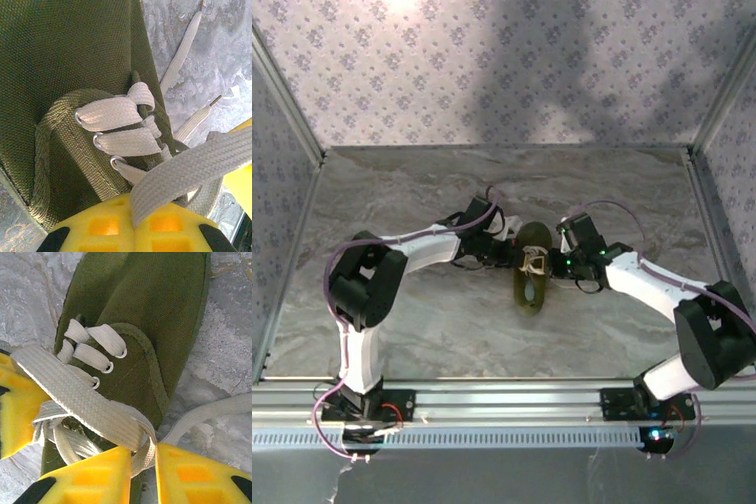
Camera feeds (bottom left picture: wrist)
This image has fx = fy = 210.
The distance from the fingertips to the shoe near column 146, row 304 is 0.080 metres.
